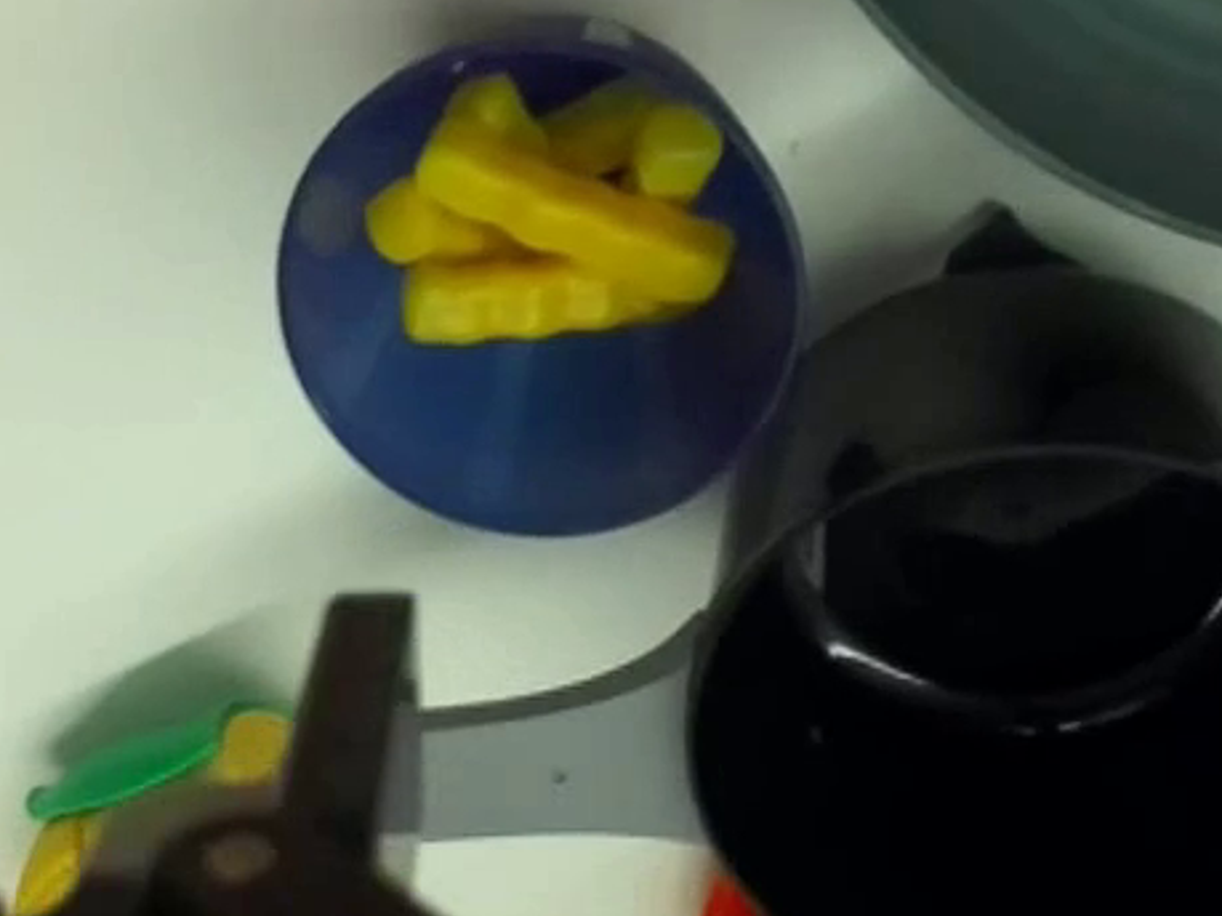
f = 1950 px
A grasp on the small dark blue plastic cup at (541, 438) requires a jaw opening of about 8.7 centimeters.
